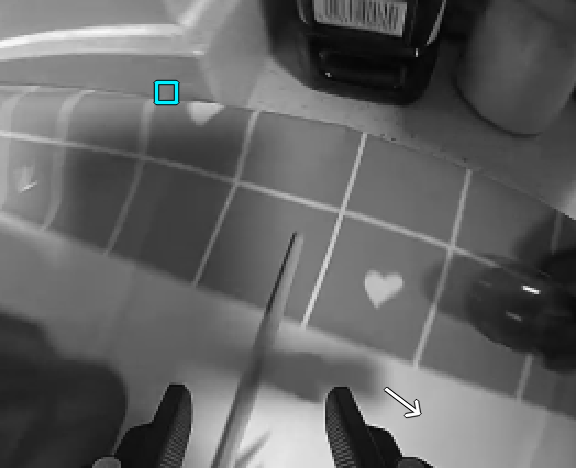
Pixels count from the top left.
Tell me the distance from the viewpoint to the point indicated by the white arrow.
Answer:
The range from the camera to the point indicated by the white arrow is 0.127 meters.
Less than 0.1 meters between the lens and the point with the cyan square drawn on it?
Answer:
no
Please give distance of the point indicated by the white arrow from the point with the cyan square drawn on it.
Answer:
The actual distance between the point indicated by the white arrow and the point with the cyan square drawn on it is close to 0.173 meters.
